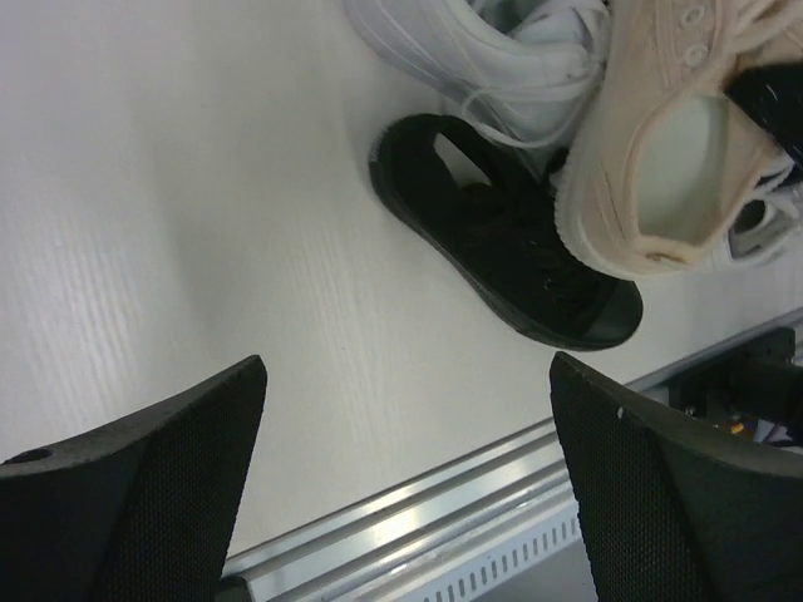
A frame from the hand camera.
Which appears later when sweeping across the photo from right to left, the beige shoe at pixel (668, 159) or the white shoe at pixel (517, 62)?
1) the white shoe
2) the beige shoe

1) the white shoe

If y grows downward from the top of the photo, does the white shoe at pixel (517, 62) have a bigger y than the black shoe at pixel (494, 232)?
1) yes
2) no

2) no

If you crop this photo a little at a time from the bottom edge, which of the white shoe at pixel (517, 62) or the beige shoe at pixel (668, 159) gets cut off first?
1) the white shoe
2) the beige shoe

2) the beige shoe

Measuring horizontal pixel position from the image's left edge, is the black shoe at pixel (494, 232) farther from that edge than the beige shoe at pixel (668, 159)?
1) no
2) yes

1) no

